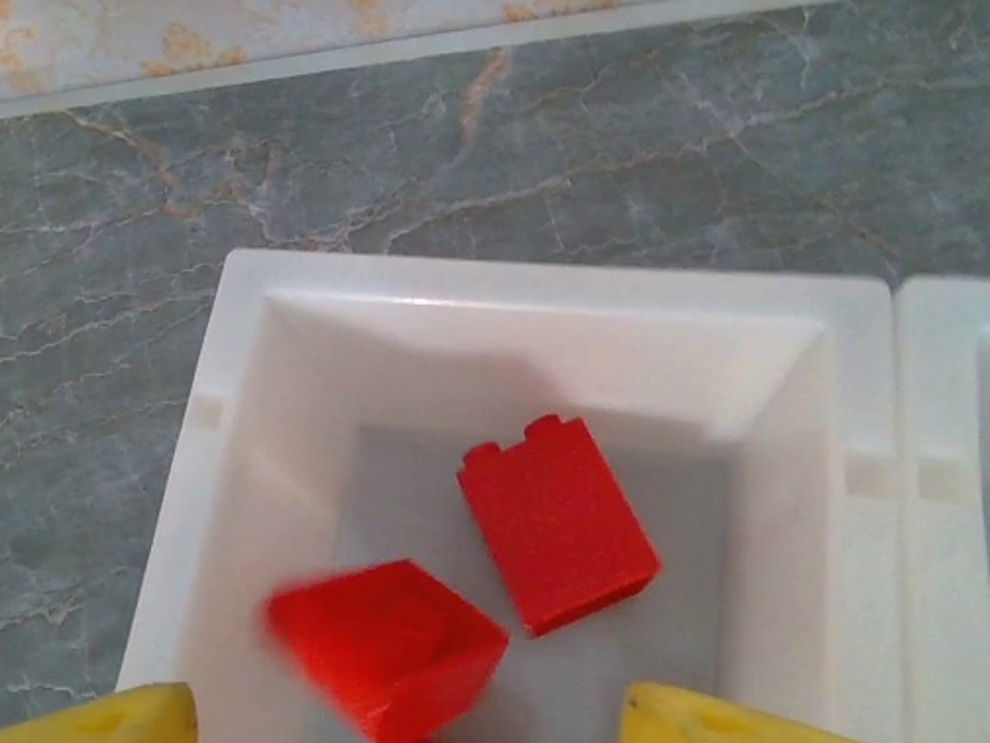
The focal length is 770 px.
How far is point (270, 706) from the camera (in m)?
0.170
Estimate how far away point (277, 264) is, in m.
0.150
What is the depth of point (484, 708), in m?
0.188
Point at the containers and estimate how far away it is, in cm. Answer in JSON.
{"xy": [211, 458], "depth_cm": 14.0}
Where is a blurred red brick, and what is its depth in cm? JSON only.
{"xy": [385, 649], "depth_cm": 14.0}
